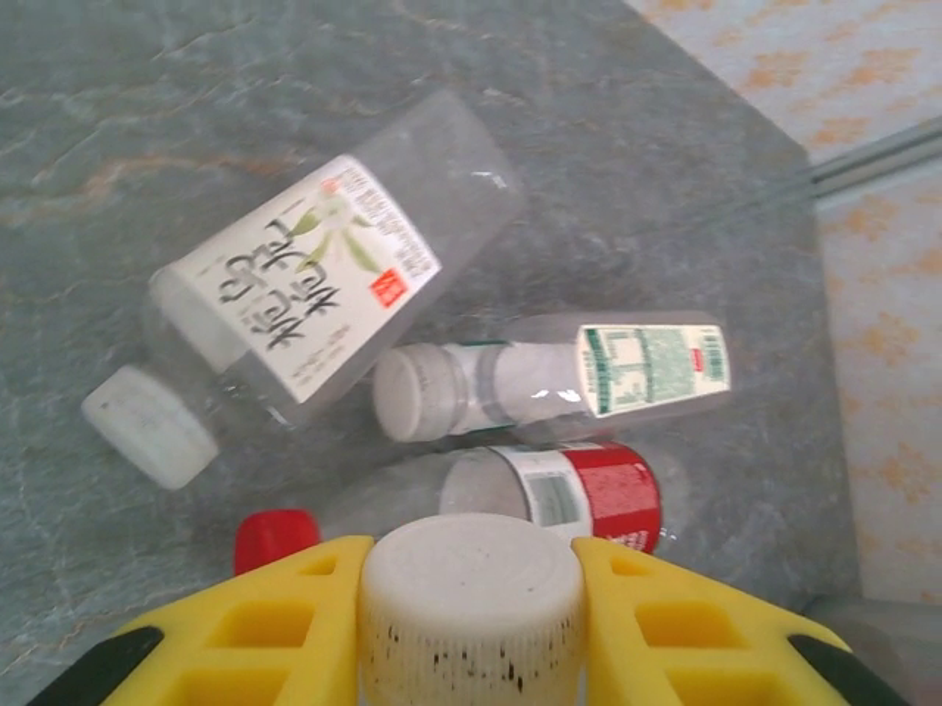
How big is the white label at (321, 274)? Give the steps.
Real size ≈ 5.8 cm
Edges: (259, 208), (376, 332)
Size in pixels = sqrt((376 - 259)^2 + (332 - 208)^2) = 170 px
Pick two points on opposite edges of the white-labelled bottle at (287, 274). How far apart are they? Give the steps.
Real size ≈ 6.7 cm
Edges: (248, 214), (355, 380)
Size in pixels = sqrt((355 - 248)^2 + (380 - 214)^2) = 197 px
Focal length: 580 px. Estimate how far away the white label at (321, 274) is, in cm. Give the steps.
Depth = focal length * real size / size in pixels = 580 * 5.8 / 170 = 19.8 cm
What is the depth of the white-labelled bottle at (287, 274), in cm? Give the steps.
Depth = focal length * real size / size in pixels = 580 * 6.7 / 197 = 19.7 cm
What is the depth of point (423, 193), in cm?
23.6
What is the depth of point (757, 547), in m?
0.44
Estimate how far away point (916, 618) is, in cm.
42.2
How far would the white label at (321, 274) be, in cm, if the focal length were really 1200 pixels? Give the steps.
Depth = focal length * real size / size in pixels = 1200 * 5.8 / 170 = 40.9 cm
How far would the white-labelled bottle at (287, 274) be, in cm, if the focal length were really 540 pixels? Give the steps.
Depth = focal length * real size / size in pixels = 540 * 6.7 / 197 = 18.4 cm
